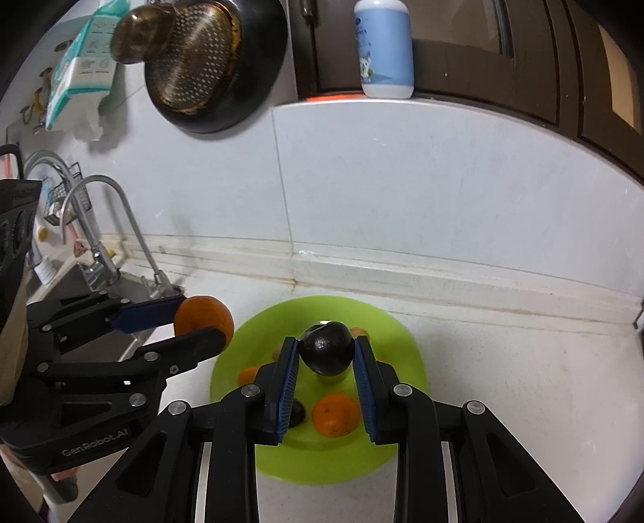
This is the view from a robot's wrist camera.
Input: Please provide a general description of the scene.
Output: The photo shows a kitchen counter with a green plate holding orange and dark round items, while black gripper fingers hold a shiny dark object above it. Another black gripper on the left holds an orange item. A sink with curved taps, a hanging pan and dark cabinets are visible in the background.
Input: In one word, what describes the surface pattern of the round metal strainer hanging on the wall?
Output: Perforated
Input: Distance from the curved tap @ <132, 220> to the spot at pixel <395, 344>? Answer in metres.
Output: 0.393 meters
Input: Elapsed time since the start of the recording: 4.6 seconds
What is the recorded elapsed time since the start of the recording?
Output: The elapsed time is 4.6 seconds.
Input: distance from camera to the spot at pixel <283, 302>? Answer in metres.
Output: 0.307 meters
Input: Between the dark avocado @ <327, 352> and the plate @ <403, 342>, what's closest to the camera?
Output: the dark avocado
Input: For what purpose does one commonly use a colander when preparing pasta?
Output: A colander is commonly used to drain the water from cooked pasta.
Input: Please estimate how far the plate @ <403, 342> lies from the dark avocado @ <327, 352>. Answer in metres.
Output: 0.168 meters
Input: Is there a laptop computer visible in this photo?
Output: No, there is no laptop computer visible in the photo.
